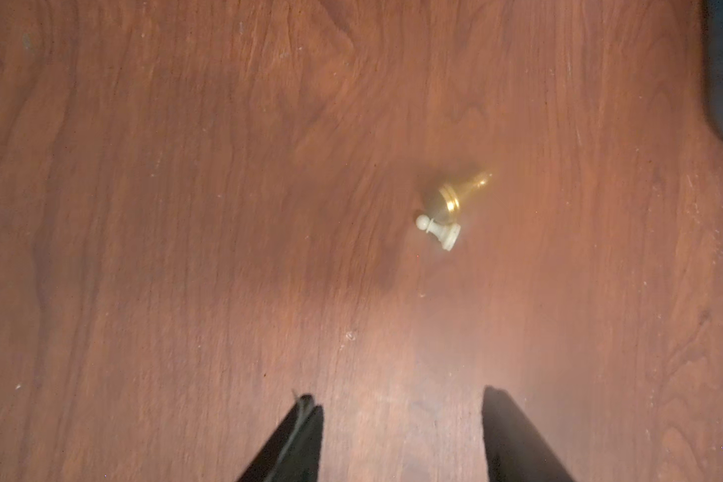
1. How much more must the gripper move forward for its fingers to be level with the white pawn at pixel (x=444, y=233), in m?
0.101 m ahead.
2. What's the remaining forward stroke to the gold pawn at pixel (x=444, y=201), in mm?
Still 101 mm.
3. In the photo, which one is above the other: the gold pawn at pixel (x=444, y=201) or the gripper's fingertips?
The gold pawn at pixel (x=444, y=201) appears above the gripper's fingertips in the photo.
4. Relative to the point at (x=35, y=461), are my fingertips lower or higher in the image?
The fingertips are higher in the image.
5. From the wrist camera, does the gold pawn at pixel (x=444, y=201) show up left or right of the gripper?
Easy: right.
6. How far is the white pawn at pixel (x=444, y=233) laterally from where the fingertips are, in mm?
21 mm to the right.
